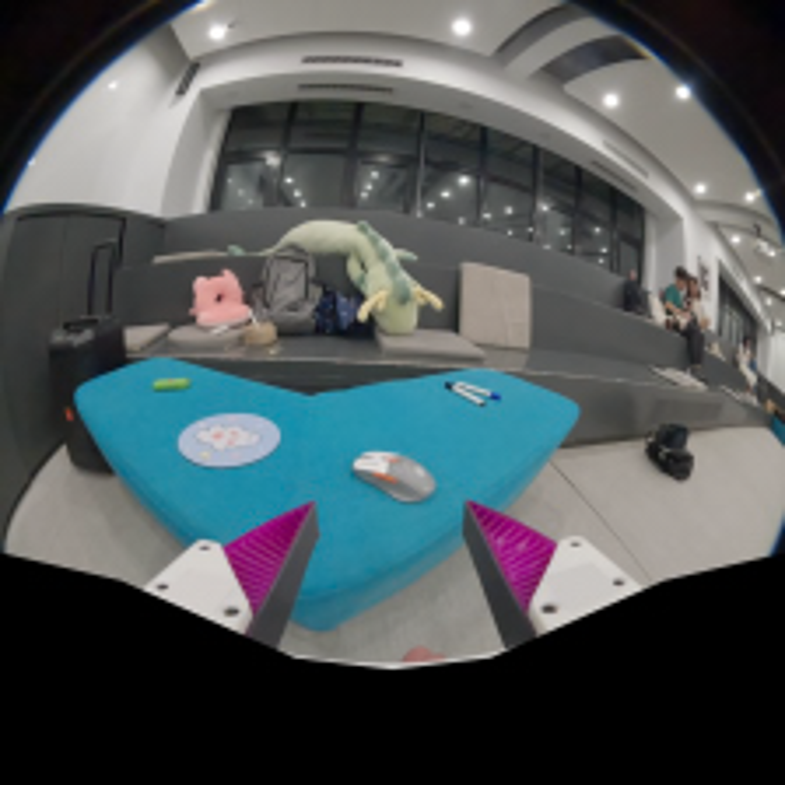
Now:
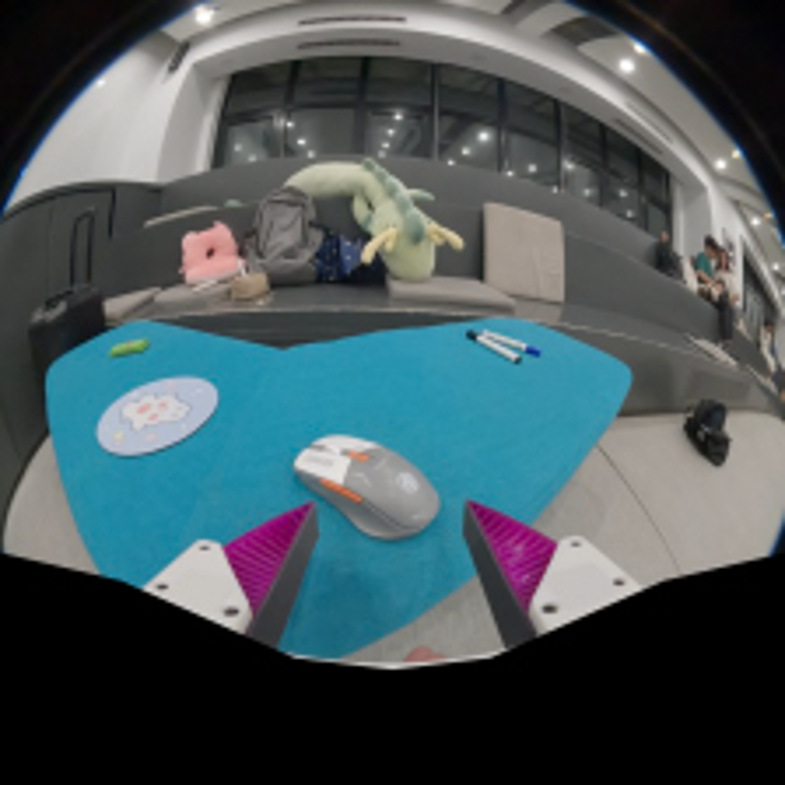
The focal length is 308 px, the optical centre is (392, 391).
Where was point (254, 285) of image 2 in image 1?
[264, 334]
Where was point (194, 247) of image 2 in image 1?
[204, 291]
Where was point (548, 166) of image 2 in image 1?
[523, 208]
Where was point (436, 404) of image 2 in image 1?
[427, 435]
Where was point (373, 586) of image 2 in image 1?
[406, 525]
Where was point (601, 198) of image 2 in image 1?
[573, 236]
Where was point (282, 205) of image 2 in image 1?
[287, 260]
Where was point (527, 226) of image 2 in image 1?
[498, 282]
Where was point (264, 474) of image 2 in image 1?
[332, 475]
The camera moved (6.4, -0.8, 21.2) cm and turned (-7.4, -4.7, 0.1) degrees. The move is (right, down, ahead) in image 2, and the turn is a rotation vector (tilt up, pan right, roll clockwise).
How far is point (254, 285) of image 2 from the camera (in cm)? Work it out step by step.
Match in image 1: (264, 334)
Lens distortion: too large to triangulate
Depth ≈ 95.9 cm
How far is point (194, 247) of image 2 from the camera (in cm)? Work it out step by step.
Match in image 1: (204, 291)
Lens distortion: too large to triangulate
Depth ≈ 104.7 cm
